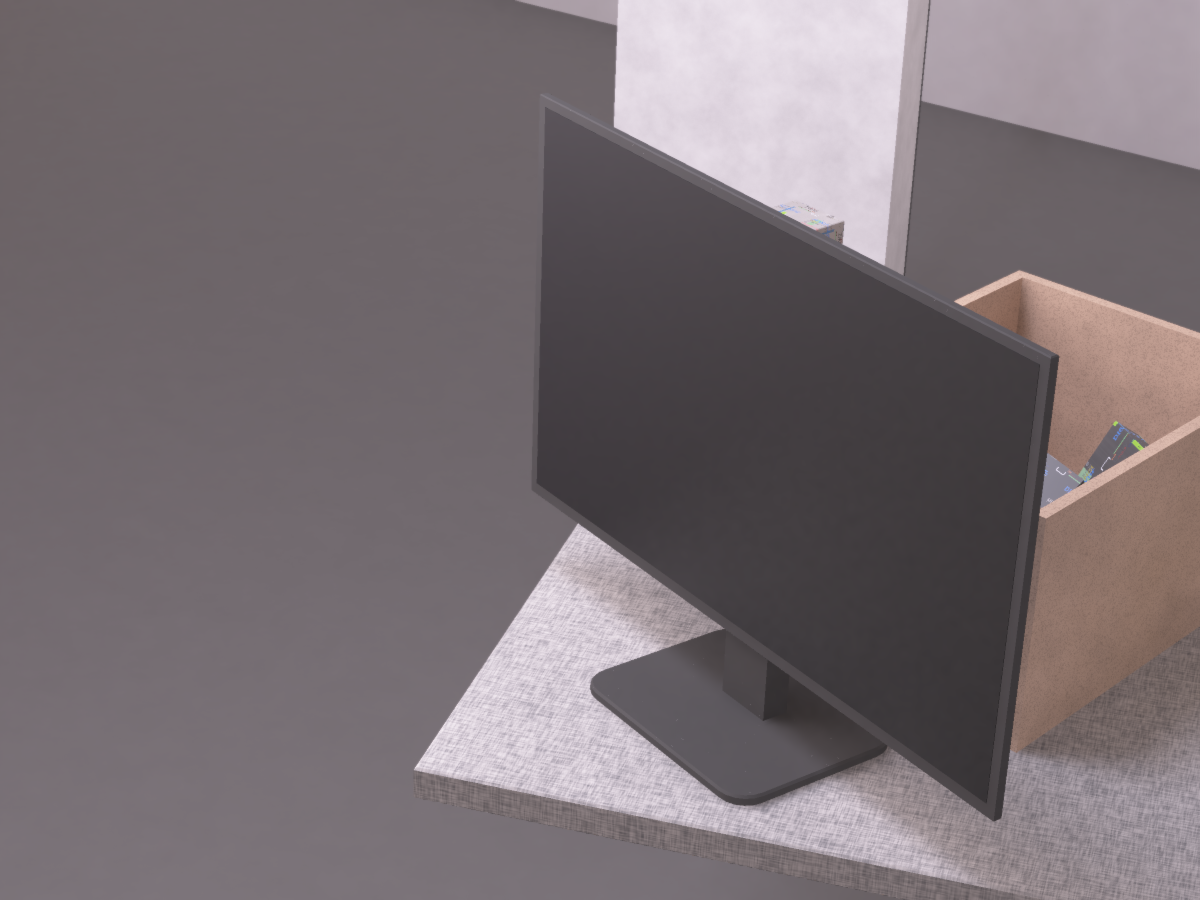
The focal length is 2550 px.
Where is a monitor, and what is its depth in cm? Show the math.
Location: (785, 473)
Edge pixels: (762, 802), (799, 222)
Size in the image = √((799 - 762)² + (802 - 222)²) = 581 px
Actual size ≈ 46.5 cm
Distance = focal length × actual size / size in the image = 2550 × 46.5 / 581 = 204.1 cm
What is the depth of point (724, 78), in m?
3.423
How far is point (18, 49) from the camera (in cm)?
596.0
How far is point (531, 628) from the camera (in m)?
2.247
